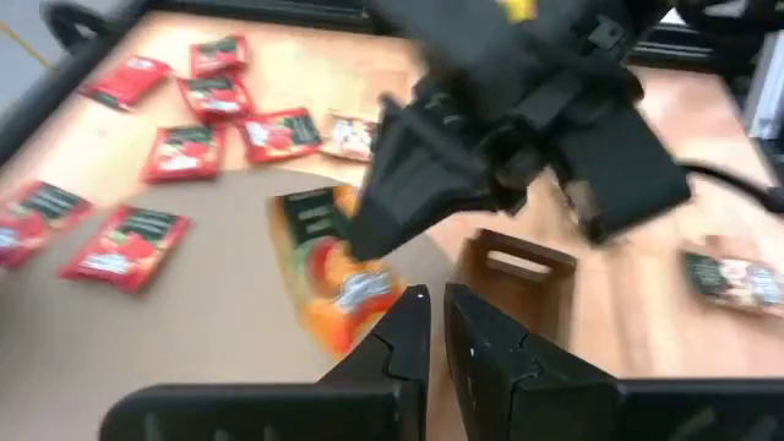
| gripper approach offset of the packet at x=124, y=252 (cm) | 18.3 |
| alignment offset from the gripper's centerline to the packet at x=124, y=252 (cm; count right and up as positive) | [-22.2, -7.0] |
